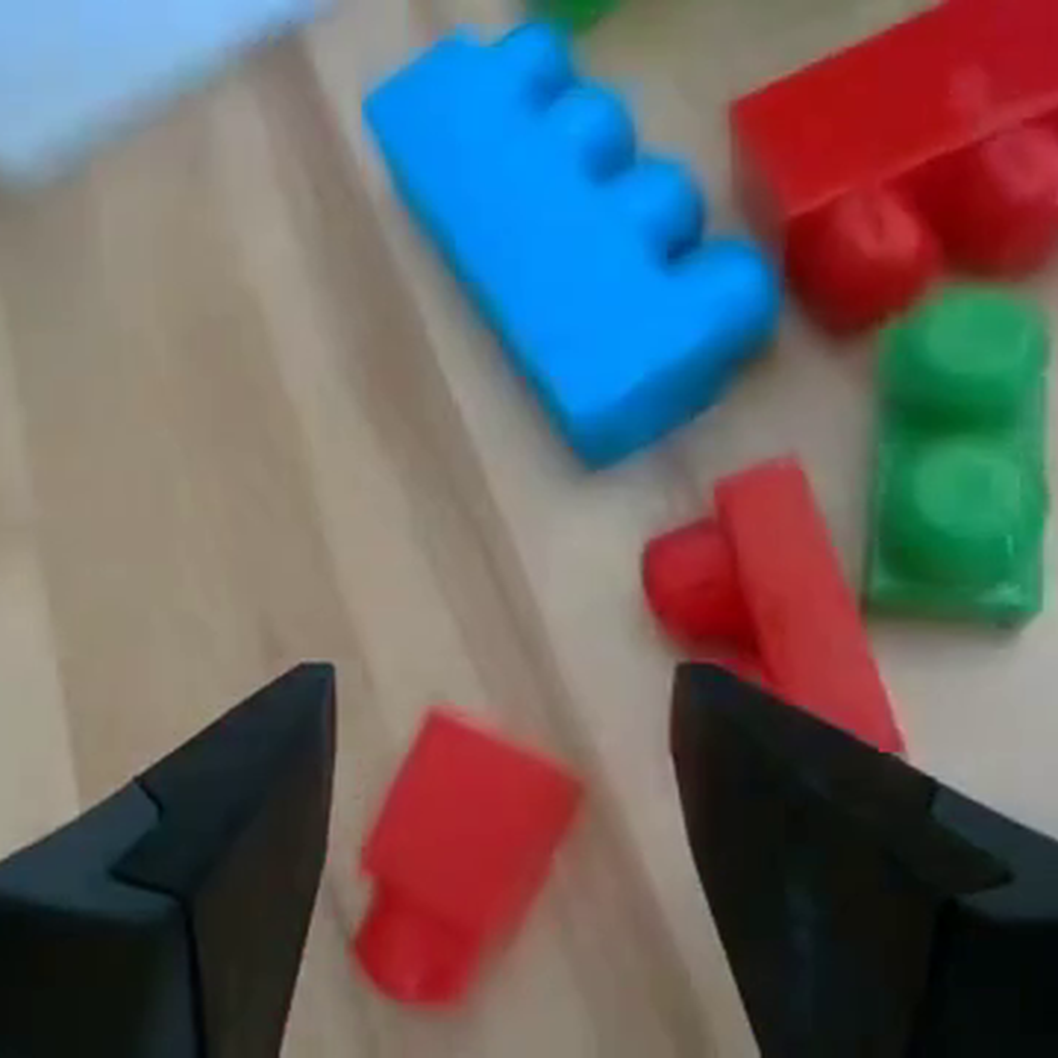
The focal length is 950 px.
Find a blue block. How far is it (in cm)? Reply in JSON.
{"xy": [577, 230], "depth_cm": 22.6}
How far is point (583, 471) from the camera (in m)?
0.238
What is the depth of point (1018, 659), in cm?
19.1
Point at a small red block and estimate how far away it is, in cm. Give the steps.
Location: (451, 847)
Endpoints: (388, 993), (513, 744)
Size in the image = sqrt((513 - 388)**2 + (993 - 744)**2) = 279 px
Physical size ~ 5.5 cm
Depth = focal length * physical size / size in the image = 950 * 5.5 / 279 = 18.7 cm
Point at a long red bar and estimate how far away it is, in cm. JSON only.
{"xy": [997, 119], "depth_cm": 19.7}
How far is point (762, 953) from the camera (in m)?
0.083
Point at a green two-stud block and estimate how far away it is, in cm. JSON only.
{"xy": [962, 451], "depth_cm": 17.2}
